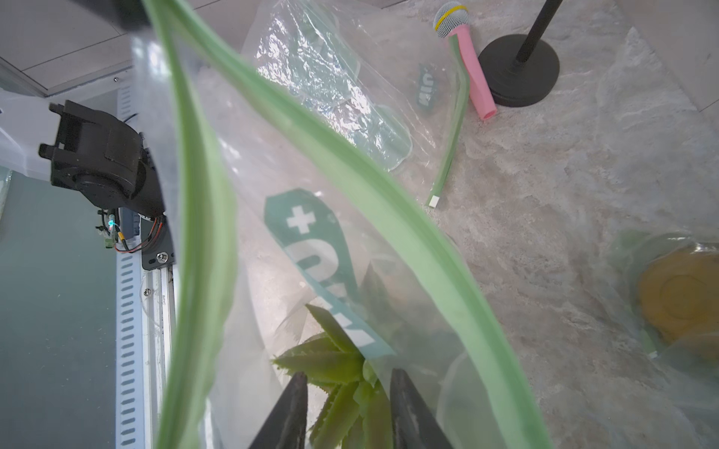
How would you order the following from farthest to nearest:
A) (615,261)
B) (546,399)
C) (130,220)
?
(130,220), (615,261), (546,399)

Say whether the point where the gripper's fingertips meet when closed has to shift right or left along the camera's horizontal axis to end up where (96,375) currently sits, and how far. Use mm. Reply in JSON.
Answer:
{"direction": "left", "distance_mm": 355}

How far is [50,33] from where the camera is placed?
45.0 cm

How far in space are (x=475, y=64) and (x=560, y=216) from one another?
0.767 feet

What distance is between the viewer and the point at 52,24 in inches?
17.39

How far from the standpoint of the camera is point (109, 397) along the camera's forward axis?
0.344 m

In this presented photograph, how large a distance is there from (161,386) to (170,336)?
0.059 meters

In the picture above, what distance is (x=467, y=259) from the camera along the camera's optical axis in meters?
0.330

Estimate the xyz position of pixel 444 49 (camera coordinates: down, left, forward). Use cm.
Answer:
(-27.1, -14.8, 39.0)

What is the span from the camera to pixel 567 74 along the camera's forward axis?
1.251 ft

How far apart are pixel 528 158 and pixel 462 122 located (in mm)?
104

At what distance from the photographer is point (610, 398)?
0.900 feet

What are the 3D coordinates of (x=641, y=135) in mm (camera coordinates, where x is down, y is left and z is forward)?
(-131, -400, 344)

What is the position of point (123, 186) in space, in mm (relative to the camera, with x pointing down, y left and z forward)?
(-59, 272, 304)

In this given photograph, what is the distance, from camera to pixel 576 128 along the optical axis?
0.358 m

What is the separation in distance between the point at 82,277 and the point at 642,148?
833 millimetres

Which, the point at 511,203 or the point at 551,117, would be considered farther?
the point at 551,117

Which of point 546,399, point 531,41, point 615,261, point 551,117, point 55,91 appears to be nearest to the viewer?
point 546,399

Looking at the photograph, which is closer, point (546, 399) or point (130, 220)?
point (546, 399)

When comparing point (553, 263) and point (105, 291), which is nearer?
point (553, 263)

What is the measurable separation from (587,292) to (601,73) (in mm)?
312

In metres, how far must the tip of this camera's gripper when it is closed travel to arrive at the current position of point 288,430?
0.036

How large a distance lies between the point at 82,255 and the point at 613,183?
78.8cm

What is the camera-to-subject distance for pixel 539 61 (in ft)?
1.232

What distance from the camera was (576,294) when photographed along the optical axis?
30.4 cm

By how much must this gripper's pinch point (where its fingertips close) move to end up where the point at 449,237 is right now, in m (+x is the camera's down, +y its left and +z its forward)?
(-0.051, -0.136, 0.245)

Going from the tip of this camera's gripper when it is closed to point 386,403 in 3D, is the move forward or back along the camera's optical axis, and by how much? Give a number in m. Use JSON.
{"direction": "forward", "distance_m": 0.025}
